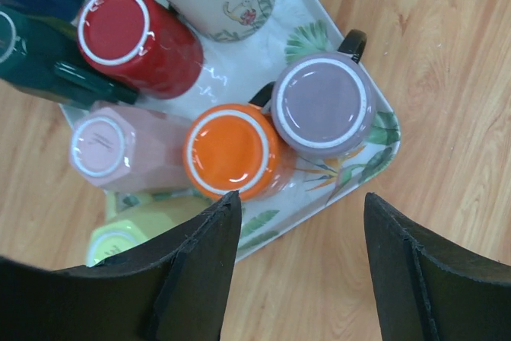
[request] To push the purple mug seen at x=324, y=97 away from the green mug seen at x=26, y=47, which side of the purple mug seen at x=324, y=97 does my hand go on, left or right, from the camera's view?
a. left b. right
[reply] a.
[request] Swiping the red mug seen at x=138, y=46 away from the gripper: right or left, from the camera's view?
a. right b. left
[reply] b.
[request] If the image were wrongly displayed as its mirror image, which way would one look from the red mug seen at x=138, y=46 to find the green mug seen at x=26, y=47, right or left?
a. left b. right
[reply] b.
